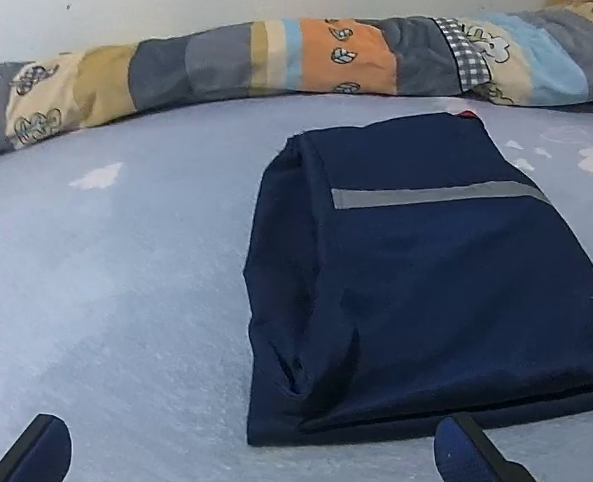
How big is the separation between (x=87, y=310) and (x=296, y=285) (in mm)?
187

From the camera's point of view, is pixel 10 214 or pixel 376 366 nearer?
pixel 376 366

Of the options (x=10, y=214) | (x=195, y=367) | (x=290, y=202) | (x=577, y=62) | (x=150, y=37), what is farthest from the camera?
(x=150, y=37)

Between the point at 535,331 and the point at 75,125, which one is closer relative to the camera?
the point at 535,331

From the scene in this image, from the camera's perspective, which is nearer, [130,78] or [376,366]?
[376,366]

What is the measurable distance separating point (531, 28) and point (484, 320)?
871 mm

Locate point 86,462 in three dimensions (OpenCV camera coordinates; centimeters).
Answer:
(-12.7, 13.4, 21.4)

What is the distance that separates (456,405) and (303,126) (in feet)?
1.664

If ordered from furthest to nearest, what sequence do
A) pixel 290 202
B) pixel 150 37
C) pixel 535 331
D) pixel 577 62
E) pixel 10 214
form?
pixel 150 37
pixel 577 62
pixel 10 214
pixel 290 202
pixel 535 331

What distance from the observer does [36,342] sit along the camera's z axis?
0.297m

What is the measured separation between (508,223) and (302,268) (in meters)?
0.166

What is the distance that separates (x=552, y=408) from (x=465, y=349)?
0.075 meters

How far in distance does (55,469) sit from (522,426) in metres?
0.254

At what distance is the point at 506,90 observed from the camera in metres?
0.724

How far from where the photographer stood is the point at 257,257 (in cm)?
30.0

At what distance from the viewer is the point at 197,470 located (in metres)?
0.214

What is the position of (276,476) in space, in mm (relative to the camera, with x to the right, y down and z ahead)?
(-9, 129, 211)

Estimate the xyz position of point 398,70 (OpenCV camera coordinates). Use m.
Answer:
(0.190, -0.315, 0.734)

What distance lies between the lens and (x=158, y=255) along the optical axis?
385 millimetres

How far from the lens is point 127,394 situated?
0.842ft

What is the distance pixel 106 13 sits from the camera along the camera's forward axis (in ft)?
3.517

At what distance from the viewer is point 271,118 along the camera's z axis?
68.1 centimetres

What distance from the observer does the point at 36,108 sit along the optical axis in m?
0.694
